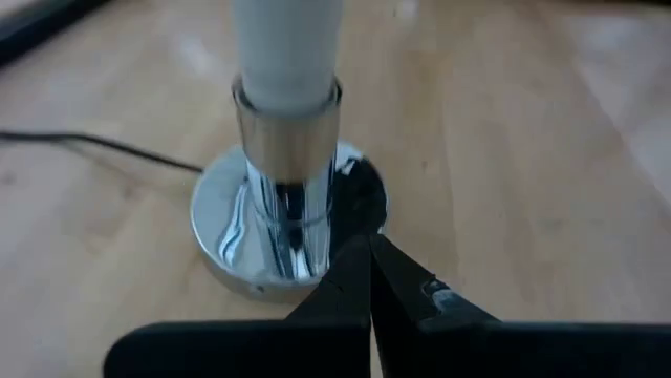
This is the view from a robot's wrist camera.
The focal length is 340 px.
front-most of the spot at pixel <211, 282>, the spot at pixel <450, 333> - The spot at pixel <450, 333>
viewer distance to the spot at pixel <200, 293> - 15.7 cm
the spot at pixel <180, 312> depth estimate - 15.4 cm
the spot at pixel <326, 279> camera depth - 7.4 cm
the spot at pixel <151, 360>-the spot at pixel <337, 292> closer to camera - The spot at pixel <151, 360>
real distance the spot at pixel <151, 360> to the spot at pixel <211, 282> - 13.3 cm
